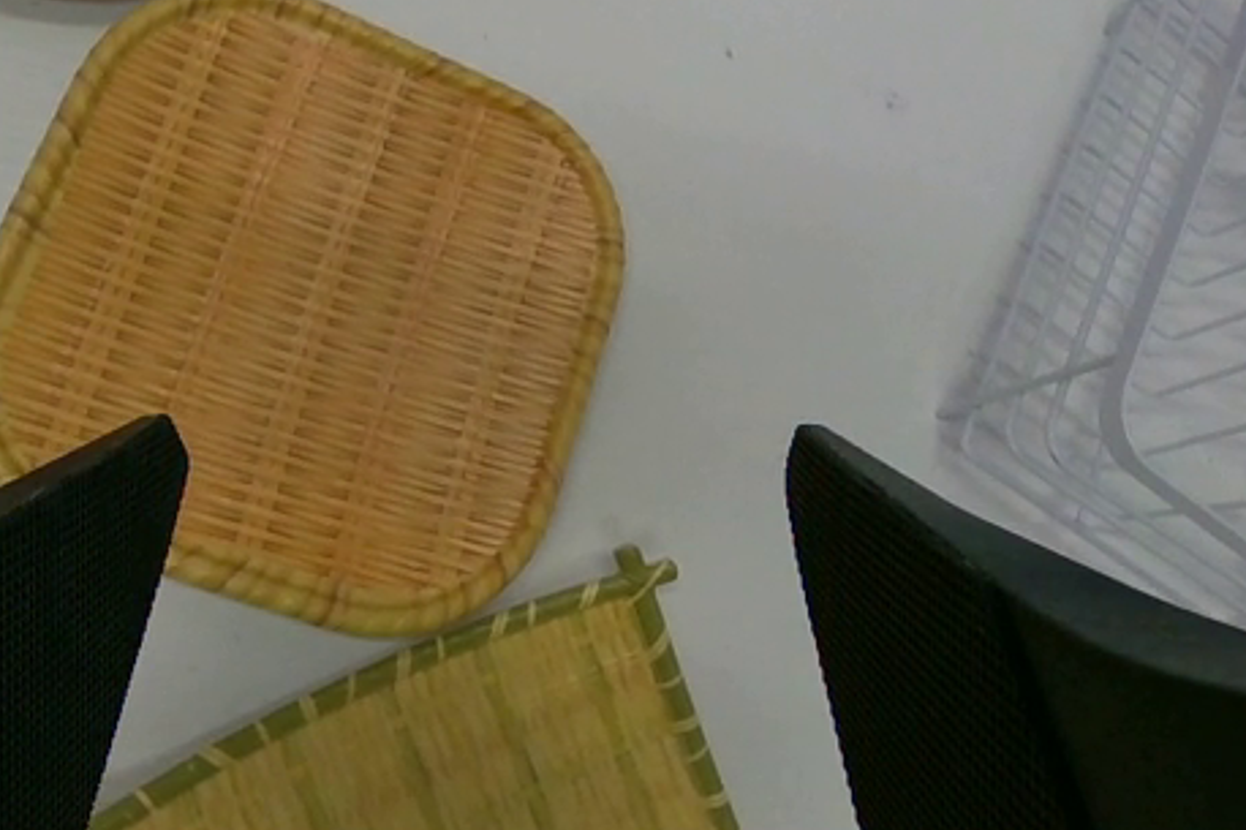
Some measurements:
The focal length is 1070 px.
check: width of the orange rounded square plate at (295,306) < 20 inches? yes
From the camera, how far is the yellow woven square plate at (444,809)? 13.9 inches
